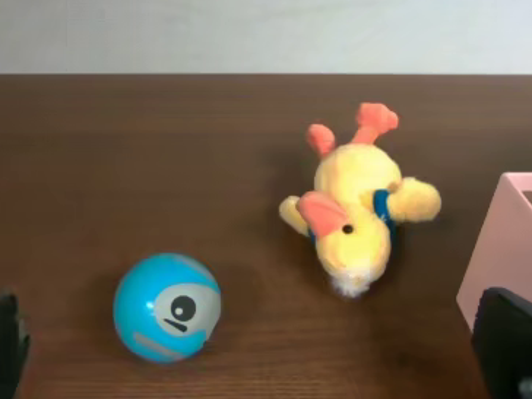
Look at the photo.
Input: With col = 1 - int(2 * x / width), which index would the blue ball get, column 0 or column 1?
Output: Column 1.
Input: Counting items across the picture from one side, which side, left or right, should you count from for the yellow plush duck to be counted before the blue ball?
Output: Right.
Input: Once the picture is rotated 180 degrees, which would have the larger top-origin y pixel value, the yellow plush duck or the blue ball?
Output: The yellow plush duck.
